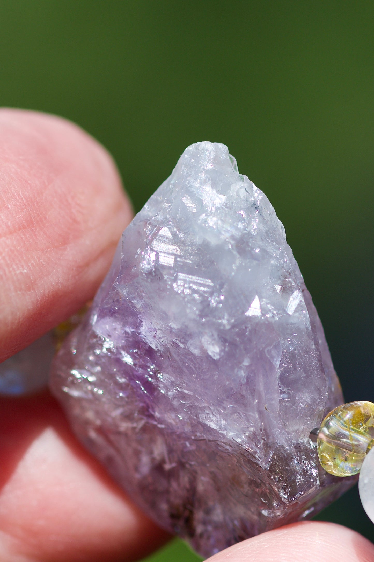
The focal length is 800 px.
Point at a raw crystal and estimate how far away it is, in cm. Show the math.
Pixel: (205, 361)
Edges: (188, 148), (219, 549)
Apparent span = √((219 - 188)² + (549 - 148)²) = 402 px
Actual span ≈ 3.6 cm
Depth = focal length × actual span / apparent span = 800 × 3.6 / 402 = 7.2 cm
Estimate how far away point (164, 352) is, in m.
0.072
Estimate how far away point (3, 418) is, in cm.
9.0
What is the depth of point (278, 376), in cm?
7.0
